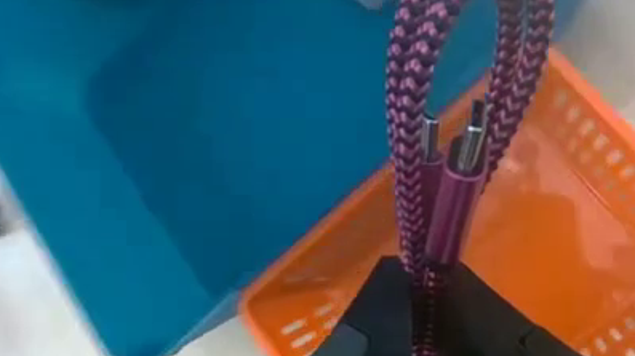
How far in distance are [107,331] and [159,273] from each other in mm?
47

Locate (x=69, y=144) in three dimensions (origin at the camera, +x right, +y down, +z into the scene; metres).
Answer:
(-0.130, -0.017, 0.293)

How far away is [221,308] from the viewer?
20.1 centimetres

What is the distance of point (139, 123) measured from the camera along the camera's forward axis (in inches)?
11.84

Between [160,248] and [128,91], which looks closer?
[160,248]

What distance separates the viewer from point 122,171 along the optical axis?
303mm

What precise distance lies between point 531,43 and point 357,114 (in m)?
0.176

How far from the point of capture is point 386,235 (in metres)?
0.229

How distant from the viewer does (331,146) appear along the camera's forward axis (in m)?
0.254

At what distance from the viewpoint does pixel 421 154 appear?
0.265 ft

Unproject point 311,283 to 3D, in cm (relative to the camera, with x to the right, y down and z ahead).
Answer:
(-0.2, 4.5, 22.3)

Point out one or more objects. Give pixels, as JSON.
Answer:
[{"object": "reddish cable", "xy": [458, 208]}]

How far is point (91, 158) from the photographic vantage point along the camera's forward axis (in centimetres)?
29.7

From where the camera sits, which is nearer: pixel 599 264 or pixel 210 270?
pixel 599 264

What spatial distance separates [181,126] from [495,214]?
0.170m

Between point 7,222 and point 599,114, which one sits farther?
point 7,222

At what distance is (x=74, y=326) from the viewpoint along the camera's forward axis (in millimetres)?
311

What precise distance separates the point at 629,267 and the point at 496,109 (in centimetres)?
16.3
